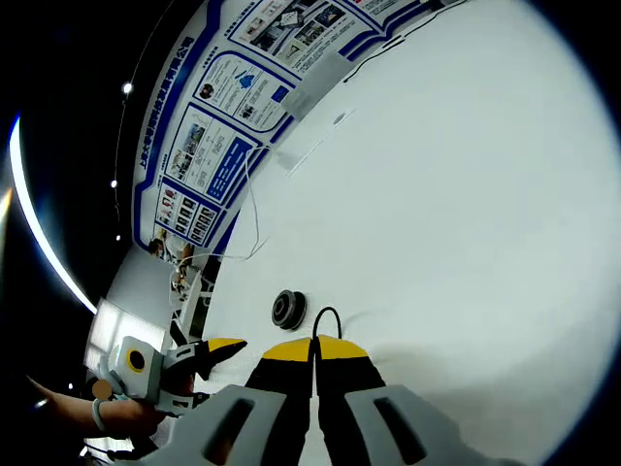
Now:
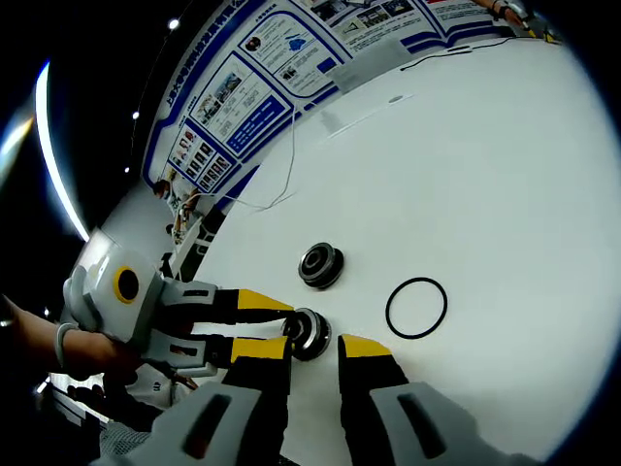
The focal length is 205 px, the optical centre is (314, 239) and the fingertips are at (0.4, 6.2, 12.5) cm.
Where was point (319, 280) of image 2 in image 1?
[288, 323]
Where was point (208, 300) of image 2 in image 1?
[191, 353]
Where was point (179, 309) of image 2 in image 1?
[175, 367]
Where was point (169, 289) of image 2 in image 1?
[166, 358]
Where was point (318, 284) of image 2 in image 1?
[290, 326]
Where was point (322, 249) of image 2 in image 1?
[284, 296]
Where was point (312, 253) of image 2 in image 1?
[278, 302]
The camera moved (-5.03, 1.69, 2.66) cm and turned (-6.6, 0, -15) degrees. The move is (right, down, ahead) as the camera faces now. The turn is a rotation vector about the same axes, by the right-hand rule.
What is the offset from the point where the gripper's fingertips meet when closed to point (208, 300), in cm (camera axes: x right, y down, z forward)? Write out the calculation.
In image 1: (191, 353)
Lens distortion: too large to triangulate
Depth by eye ≈ 14.9 cm
Right of the camera ≈ -8.8 cm
Down from the camera ≈ 5.1 cm
Offset = (right, down, depth) - fingertips = (-8.8, 5.1, 14.9) - (0.4, 6.2, 12.5) = (-9.2, -1.1, 2.4) cm
Between the fingers? no
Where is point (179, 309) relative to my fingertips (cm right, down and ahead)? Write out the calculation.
In image 1: (175, 367)
Lens distortion: too large to triangulate
Depth by eye ≈ 14.3 cm
Right of the camera ≈ -11.8 cm
Down from the camera ≈ 6.1 cm
Offset = (right, down, depth) - fingertips = (-11.8, 6.1, 14.3) - (0.4, 6.2, 12.5) = (-12.2, -0.1, 1.8) cm
Between the fingers? no
